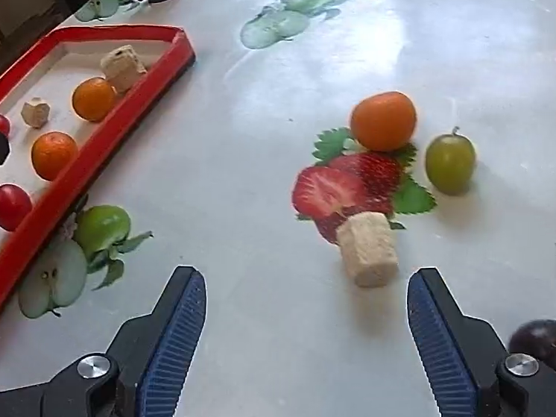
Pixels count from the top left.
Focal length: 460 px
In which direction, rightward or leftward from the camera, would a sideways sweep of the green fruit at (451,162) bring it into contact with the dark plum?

rightward

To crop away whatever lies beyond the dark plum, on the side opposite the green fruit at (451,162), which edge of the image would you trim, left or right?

right

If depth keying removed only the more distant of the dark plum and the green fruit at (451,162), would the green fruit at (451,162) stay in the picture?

no

